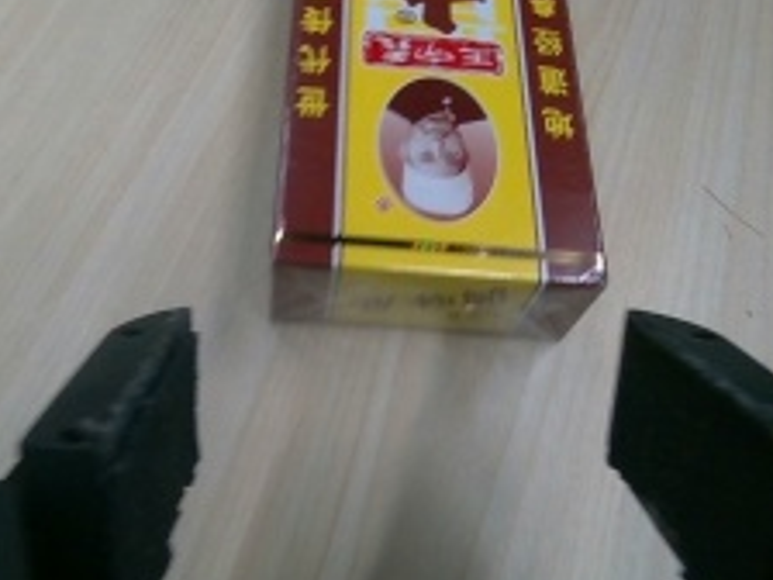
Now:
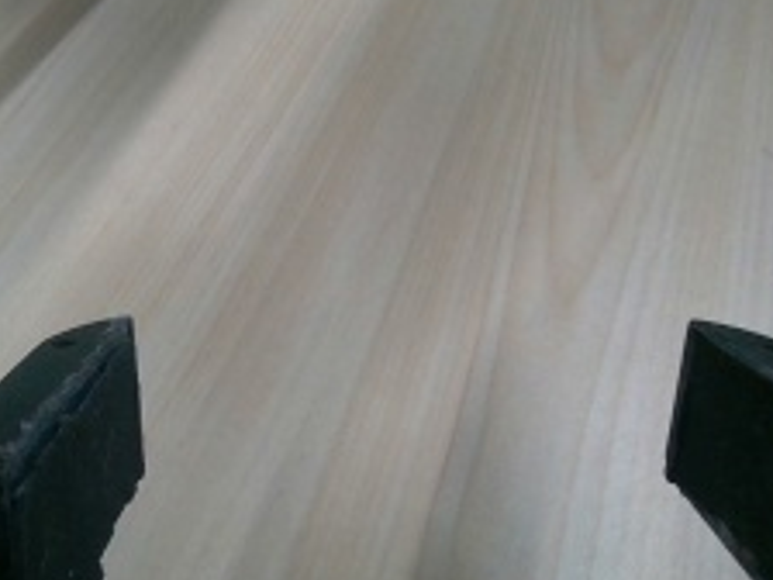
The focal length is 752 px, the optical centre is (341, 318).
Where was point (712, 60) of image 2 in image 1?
[655, 74]
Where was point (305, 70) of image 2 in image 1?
[178, 99]
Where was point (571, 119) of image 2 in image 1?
hidden
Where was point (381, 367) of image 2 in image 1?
[244, 486]
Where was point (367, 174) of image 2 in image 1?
[243, 235]
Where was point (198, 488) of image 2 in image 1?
out of view
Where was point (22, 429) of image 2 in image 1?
on the gripper
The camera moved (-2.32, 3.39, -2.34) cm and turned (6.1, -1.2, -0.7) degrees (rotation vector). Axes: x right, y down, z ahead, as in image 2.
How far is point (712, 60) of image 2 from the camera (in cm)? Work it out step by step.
Same point in image 1: (655, 74)
Lens distortion: small
Corrected for the turn = (655, 74) rotated by (-6.1, 1.2, 0.7) degrees = (667, 162)
Disparity in y = 162 - 60 = 102 px
Pixels from centre = 162 - 318 = -156 px
Depth = (focal length * move down - pixels from centre * move ahead) / disparity = (752 * 3.39 - (-156) * (-2.34)) / 102 = (2549.28 - 365.04) / 102 = 2184.24 / 102 = 21.4 cm
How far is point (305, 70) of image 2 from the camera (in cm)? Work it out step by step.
Same point in image 1: (178, 99)
Lens distortion: small
Corrected for the turn = (178, 99) rotated by (-6.1, 1.2, 0.7) degrees = (200, 182)
Disparity in y = 182 - 70 = 112 px
Pixels from centre = 182 - 318 = -136 px
Depth = (focal length * move down - pixels from centre * move ahead) / disparity = (752 * 3.39 - (-136) * (-2.34)) / 112 = (2549.28 - 318.24) / 112 = 2231.04 / 112 = 19.9 cm
